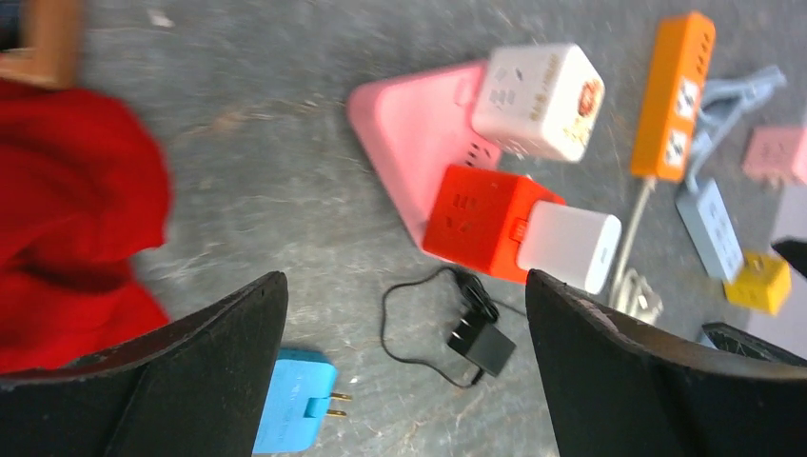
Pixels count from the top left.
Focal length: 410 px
Relative to the point where the closed fingertips meet, find the position of the blue plug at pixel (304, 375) along the camera axes x right, y down, z forward. Give the answer in inches.
(-2.7, 3.0, 4.7)

How far and in which direction is the black adapter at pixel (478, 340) from the gripper's fingertips? Give it as x, y, z in inches using camera axes x right, y down, z forward.
(2.2, 2.8, 7.1)

Vector, fingertips to the white cube socket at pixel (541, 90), camera axes x right, y down, z forward, inches.
(3.0, -3.8, 3.3)

